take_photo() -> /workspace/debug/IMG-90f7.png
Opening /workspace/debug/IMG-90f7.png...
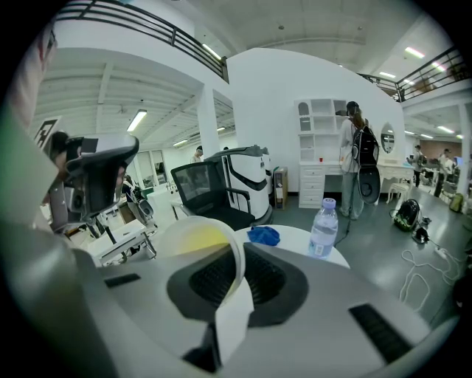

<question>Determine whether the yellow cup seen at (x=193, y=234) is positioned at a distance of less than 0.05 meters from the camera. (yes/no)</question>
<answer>no</answer>
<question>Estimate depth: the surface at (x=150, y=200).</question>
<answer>3.03 meters</answer>
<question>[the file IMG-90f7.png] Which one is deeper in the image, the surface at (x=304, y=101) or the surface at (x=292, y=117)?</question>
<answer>the surface at (x=292, y=117)</answer>
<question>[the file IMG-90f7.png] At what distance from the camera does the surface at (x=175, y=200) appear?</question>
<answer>1.54 meters</answer>
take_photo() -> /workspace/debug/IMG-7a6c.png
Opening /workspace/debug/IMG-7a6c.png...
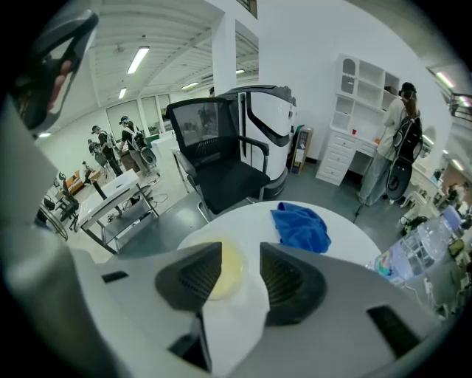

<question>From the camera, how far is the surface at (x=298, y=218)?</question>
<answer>0.20 meters</answer>
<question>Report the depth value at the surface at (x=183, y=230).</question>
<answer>0.98 meters</answer>
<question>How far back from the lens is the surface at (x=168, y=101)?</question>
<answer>4.28 meters</answer>
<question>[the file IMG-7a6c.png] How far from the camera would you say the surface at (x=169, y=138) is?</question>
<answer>2.85 meters</answer>
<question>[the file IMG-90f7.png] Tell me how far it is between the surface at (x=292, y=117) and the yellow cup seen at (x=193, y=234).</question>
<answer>2.45 meters</answer>
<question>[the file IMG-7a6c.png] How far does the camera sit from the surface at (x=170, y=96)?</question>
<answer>4.05 meters</answer>
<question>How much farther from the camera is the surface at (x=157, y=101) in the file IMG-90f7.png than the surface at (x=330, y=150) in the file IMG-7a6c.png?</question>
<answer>0.59 meters</answer>
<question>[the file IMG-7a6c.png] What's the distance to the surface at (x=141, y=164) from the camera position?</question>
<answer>2.09 meters</answer>
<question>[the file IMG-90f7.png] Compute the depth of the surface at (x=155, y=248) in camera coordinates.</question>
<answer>1.52 meters</answer>
